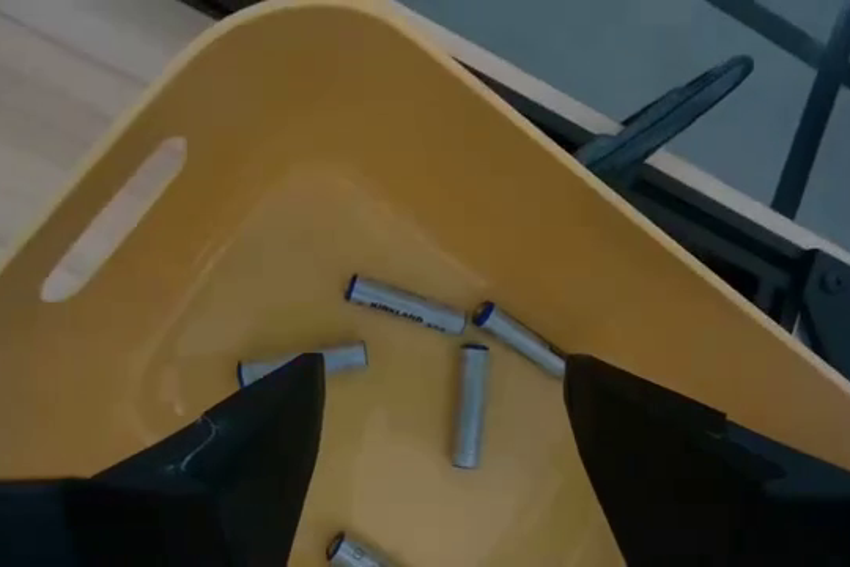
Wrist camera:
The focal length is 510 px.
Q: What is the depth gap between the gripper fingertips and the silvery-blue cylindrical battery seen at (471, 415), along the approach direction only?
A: 63mm.
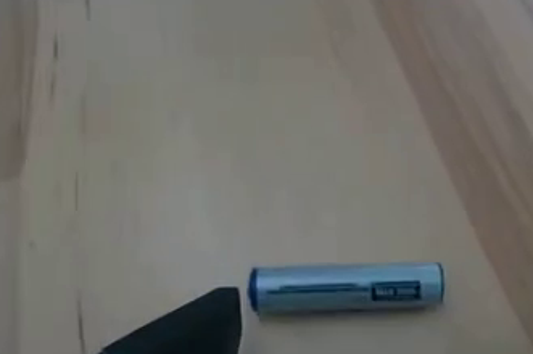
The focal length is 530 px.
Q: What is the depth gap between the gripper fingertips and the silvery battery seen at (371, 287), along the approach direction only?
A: 9mm.
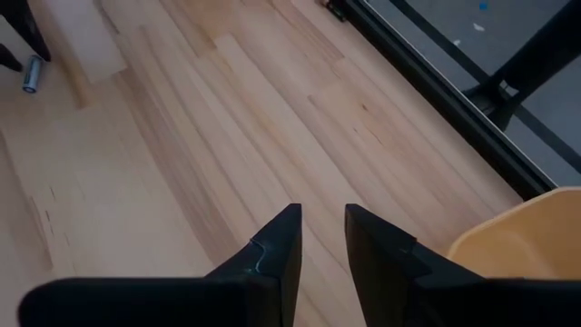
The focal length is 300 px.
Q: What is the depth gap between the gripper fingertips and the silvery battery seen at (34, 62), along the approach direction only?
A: 238mm.
